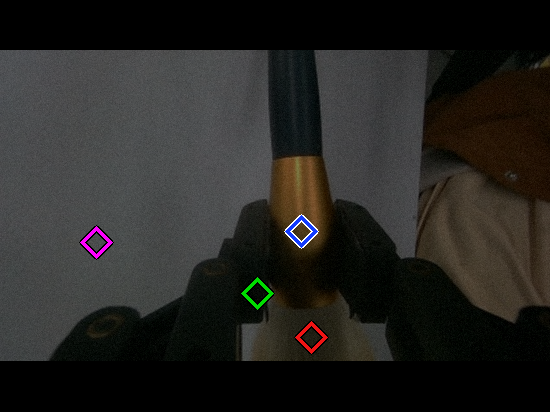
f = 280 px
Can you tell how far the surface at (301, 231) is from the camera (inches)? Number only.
2.9

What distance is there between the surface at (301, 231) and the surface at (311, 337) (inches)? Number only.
1.1

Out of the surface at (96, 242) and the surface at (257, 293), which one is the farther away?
surface at (96, 242)

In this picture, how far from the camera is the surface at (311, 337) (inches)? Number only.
2.8

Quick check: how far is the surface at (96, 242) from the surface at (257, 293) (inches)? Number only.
5.6

